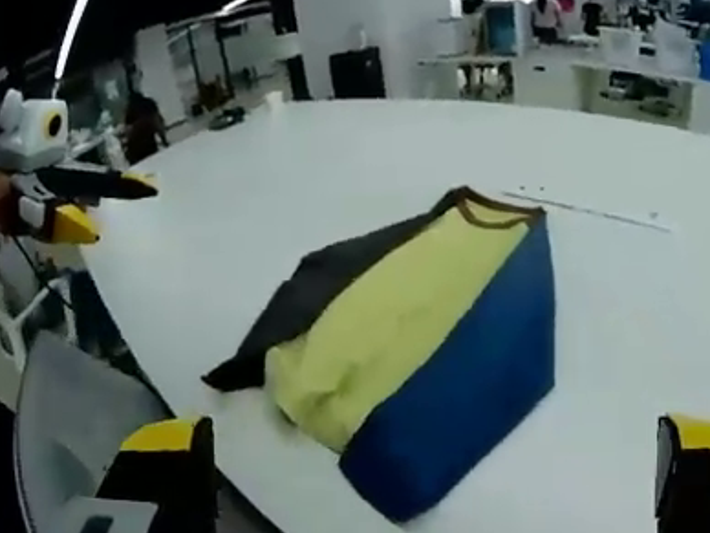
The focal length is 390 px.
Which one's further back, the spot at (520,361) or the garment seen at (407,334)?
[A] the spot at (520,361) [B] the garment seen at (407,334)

[B]

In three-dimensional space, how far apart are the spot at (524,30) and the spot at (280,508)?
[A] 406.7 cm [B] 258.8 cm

[B]

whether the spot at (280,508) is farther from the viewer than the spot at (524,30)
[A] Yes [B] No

[B]

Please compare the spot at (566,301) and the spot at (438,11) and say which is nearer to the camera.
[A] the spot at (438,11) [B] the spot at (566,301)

[B]

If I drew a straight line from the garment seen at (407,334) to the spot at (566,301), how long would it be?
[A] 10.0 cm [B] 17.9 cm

[B]

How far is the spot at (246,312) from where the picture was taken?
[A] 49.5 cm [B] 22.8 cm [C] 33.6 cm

[A]

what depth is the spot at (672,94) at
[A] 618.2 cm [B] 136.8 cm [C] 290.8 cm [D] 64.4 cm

[C]

